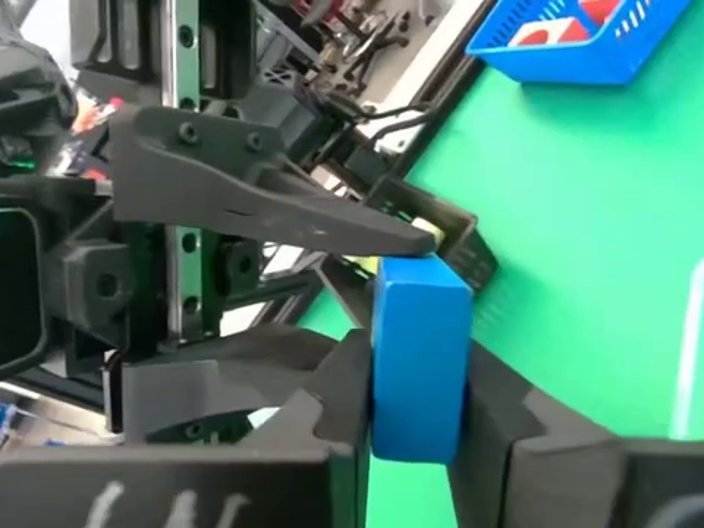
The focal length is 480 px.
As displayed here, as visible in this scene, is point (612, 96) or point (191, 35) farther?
point (612, 96)

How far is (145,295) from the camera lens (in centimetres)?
14.6

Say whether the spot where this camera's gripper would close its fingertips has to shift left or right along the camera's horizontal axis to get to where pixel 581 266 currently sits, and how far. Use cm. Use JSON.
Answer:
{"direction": "right", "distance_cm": 13.0}

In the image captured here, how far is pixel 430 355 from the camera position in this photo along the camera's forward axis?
0.077m

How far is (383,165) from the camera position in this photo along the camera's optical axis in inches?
19.10

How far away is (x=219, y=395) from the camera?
13.4 centimetres

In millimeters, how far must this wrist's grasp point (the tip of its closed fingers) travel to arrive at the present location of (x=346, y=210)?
38

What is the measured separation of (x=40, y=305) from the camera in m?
0.134

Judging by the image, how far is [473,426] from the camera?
7.1 cm

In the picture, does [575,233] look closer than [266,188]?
No

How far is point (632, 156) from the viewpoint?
0.978 feet

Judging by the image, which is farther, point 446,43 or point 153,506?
point 446,43

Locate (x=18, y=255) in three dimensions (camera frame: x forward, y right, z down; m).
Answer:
(0.127, -0.091, -0.002)

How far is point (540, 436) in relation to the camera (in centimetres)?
5.9

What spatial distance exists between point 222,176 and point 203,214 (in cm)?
1.1

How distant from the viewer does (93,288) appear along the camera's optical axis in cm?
13.2

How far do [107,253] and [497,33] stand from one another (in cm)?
38.3

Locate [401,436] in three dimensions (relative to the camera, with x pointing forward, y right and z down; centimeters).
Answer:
(7.8, 0.8, 2.9)

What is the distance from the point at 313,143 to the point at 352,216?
0.351 m

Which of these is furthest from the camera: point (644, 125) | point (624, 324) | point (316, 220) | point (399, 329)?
point (644, 125)

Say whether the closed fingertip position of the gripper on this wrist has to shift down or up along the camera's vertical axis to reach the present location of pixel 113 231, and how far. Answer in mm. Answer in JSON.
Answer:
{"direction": "up", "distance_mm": 29}

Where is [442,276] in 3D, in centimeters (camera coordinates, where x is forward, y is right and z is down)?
(8.5, 1.6, 0.2)

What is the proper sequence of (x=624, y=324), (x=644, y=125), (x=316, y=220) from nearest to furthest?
(x=316, y=220)
(x=624, y=324)
(x=644, y=125)

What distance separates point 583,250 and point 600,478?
0.281 m

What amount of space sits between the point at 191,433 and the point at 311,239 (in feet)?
0.235

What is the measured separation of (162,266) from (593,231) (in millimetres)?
255

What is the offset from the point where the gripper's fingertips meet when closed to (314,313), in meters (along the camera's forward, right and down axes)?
(0.397, -0.050, 0.033)
